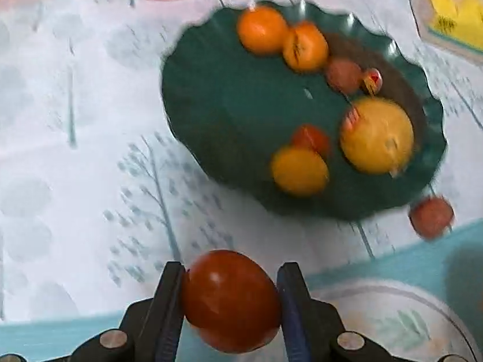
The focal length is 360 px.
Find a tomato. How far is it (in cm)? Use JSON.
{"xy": [229, 299], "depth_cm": 9.8}
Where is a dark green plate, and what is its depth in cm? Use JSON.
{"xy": [232, 104], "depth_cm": 27.8}
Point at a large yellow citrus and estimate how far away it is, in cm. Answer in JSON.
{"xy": [377, 133], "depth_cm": 21.9}
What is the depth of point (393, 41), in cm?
30.6
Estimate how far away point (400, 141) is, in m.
0.222
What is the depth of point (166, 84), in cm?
25.7
